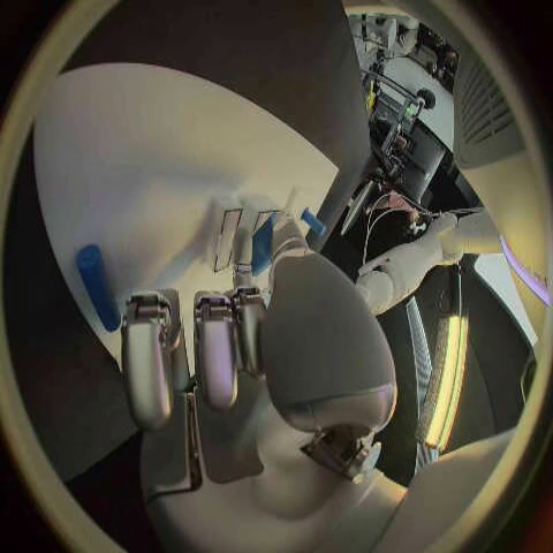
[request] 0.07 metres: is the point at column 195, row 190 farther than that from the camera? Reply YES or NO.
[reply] YES
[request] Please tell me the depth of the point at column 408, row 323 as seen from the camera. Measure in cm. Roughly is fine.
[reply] 201 centimetres
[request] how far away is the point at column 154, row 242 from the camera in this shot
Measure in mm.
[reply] 87 millimetres
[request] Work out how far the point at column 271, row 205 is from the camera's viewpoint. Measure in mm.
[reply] 154 millimetres
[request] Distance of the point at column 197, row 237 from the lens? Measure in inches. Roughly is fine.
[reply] 5 inches
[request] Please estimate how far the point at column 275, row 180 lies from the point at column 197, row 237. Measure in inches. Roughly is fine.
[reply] 4 inches
